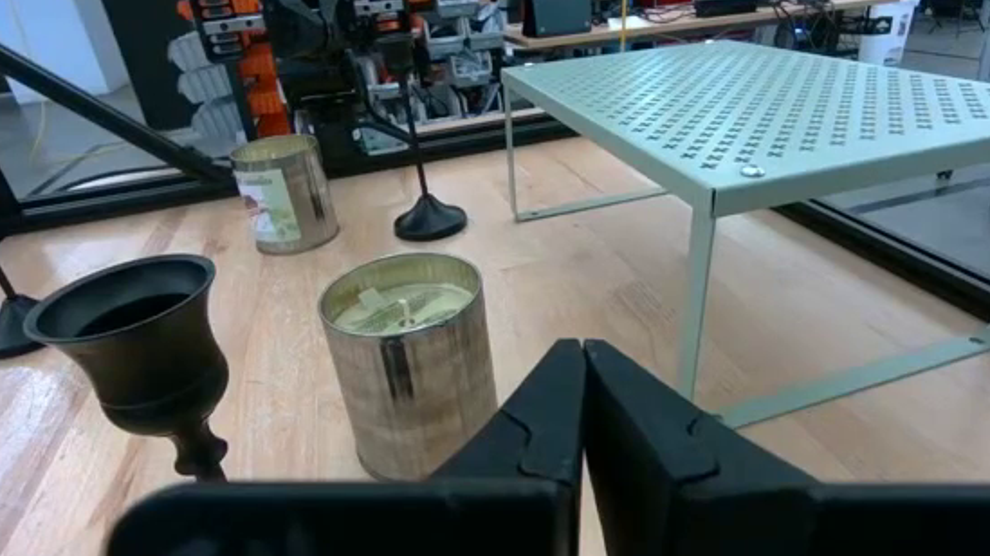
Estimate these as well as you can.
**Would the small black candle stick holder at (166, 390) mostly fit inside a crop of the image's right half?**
No.

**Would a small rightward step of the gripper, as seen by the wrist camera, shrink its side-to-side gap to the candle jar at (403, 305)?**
No.

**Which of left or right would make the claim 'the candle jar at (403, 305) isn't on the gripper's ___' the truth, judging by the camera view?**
Right.

